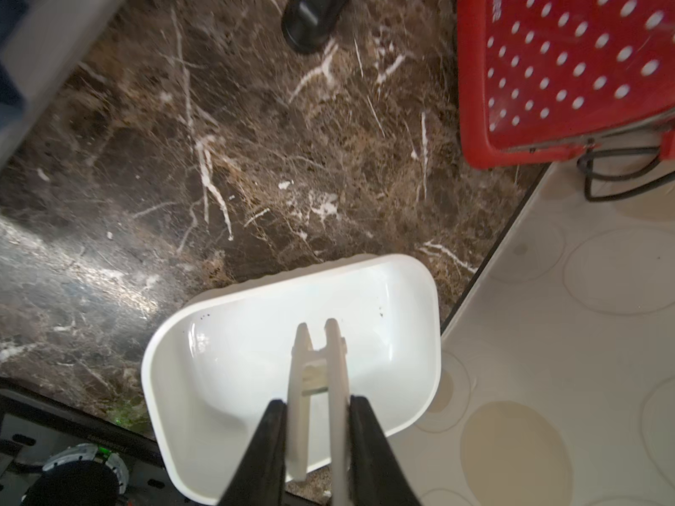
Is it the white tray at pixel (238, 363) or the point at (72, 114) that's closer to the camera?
point at (72, 114)
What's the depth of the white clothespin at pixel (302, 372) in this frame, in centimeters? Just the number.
10.3
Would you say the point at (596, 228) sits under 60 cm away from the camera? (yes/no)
Yes.
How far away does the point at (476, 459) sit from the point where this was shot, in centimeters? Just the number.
32.7
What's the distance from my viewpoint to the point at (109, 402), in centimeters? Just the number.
23.6
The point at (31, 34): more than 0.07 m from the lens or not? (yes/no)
Yes.
